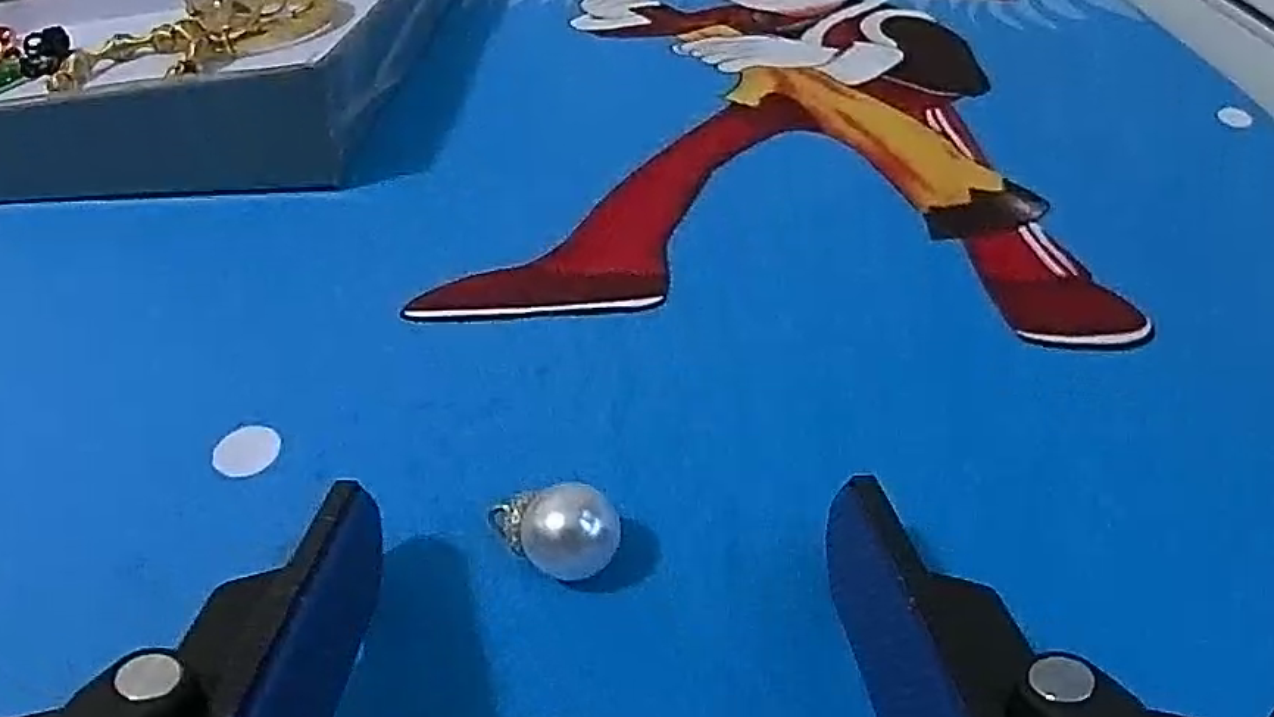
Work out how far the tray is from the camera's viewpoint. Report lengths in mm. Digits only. 215
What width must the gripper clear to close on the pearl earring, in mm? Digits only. 15
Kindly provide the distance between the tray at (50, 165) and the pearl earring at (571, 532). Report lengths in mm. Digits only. 187
